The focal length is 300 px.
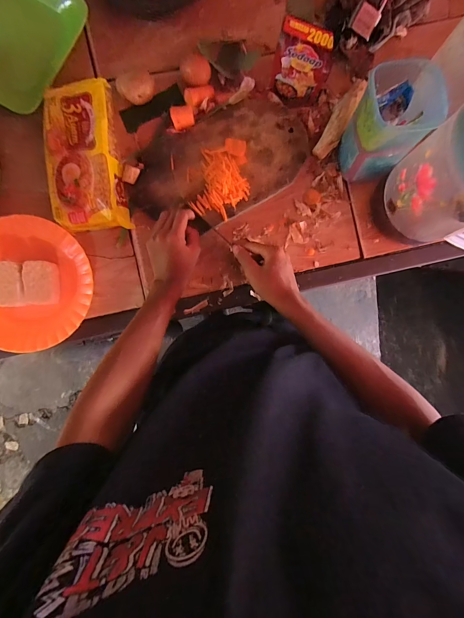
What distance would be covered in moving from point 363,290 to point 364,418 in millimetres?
1282

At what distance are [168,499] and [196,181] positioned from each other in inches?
18.77

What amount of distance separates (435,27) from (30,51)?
0.71 meters

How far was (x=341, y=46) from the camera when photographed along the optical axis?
540mm

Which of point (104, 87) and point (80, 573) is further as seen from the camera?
point (104, 87)

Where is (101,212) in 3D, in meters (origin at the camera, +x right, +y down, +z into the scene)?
(-0.211, -0.157, 0.487)

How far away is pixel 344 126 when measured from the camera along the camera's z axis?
0.51 metres

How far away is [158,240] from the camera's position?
1.525 ft

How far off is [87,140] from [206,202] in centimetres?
21.2

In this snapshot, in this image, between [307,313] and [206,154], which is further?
[206,154]

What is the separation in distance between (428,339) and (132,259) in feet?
2.99

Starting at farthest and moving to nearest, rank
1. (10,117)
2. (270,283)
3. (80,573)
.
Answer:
(10,117) → (270,283) → (80,573)

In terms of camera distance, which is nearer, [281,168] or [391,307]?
[281,168]

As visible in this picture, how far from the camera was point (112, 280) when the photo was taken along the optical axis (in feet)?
1.73

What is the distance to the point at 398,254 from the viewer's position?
0.56 meters

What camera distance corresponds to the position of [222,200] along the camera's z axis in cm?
51.7

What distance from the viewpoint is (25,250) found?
517 millimetres

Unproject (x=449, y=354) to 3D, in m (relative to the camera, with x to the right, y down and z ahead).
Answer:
(0.626, 0.131, 0.864)

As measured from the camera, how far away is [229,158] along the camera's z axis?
1.713 ft

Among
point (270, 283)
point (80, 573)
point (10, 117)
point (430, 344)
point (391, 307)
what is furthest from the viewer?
point (391, 307)

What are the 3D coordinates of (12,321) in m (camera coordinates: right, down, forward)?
(-0.370, 0.020, 0.506)

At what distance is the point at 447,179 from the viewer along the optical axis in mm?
358

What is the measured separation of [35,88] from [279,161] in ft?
1.39
